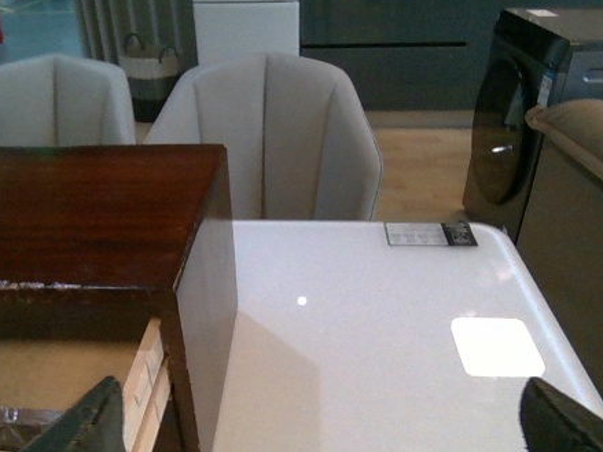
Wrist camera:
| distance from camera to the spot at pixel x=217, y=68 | 1.151 m. |
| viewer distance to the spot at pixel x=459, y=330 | 0.662 m. |
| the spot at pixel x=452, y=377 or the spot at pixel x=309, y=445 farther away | The spot at pixel x=452, y=377. |
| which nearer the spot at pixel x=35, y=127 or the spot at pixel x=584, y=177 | The spot at pixel x=35, y=127. |
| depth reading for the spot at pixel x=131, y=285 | 0.346 m. |
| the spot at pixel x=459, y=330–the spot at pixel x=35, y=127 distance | 1.001 m. |
